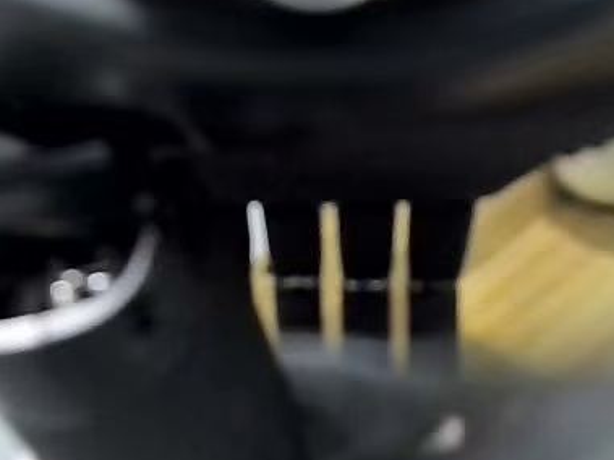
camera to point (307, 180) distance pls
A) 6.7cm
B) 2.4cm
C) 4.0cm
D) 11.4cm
A) 6.7cm
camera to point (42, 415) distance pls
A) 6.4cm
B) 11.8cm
A) 6.4cm
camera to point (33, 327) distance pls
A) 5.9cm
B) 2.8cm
A) 5.9cm
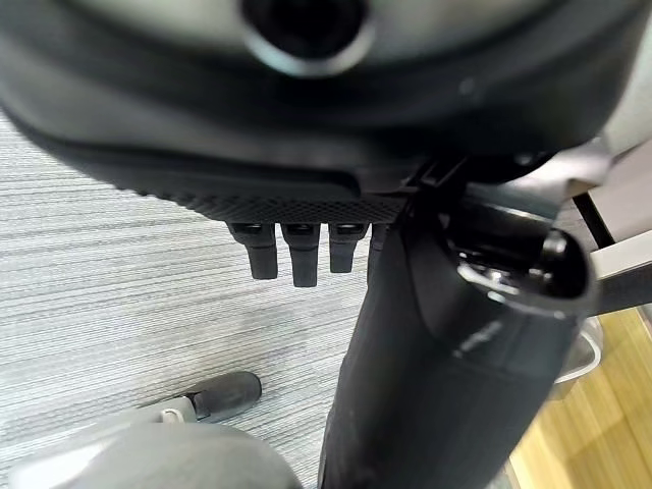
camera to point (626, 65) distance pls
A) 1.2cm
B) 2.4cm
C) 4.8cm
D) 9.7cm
C) 4.8cm
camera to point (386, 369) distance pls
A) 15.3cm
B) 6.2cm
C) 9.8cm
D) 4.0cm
B) 6.2cm
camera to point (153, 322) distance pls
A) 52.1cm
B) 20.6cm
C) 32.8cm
A) 52.1cm
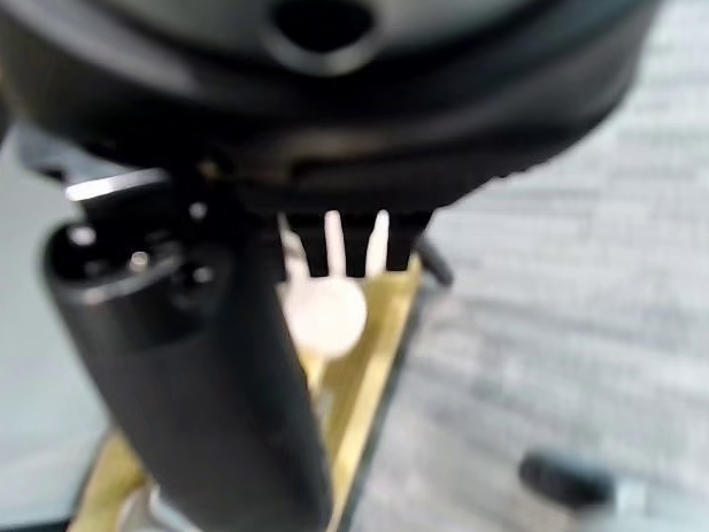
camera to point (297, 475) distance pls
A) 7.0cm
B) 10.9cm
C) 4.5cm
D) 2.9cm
B) 10.9cm
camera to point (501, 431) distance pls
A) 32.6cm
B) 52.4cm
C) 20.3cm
B) 52.4cm
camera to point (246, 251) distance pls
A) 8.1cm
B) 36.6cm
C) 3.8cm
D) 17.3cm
A) 8.1cm
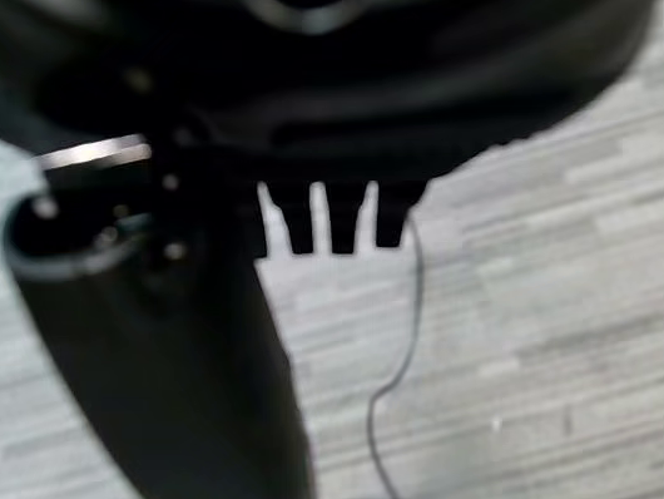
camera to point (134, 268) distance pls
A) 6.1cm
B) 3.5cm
A) 6.1cm
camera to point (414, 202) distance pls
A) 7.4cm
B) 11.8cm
B) 11.8cm
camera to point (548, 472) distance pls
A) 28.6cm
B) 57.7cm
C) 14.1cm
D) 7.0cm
B) 57.7cm
